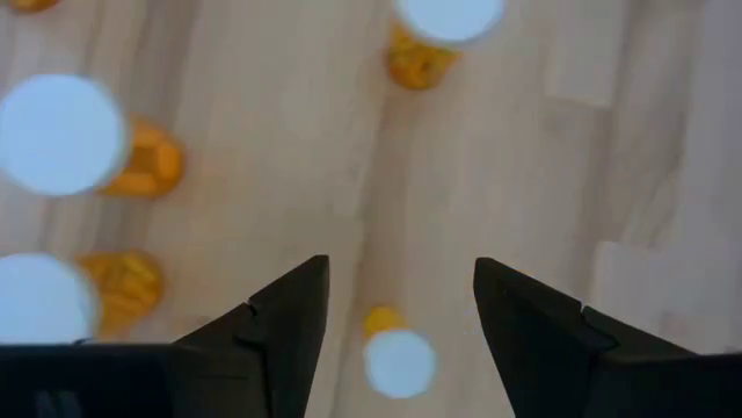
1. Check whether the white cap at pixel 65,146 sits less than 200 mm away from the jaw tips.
Yep
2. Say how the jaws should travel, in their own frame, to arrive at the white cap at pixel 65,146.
123 mm to the left, 32 mm up, 38 mm forward
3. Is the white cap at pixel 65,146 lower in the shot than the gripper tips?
Nope
